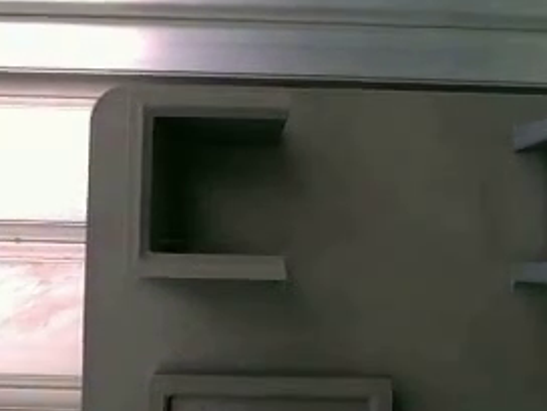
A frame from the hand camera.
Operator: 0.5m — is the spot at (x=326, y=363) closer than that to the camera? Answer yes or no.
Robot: Yes
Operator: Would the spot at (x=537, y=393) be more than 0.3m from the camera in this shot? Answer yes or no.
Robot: No
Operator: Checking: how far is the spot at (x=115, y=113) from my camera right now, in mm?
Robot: Approximately 201mm
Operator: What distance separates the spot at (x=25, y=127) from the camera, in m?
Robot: Approximately 0.206m
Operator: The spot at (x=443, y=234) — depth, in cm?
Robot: Approximately 20.5cm
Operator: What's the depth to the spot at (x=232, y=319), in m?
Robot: Approximately 0.200m
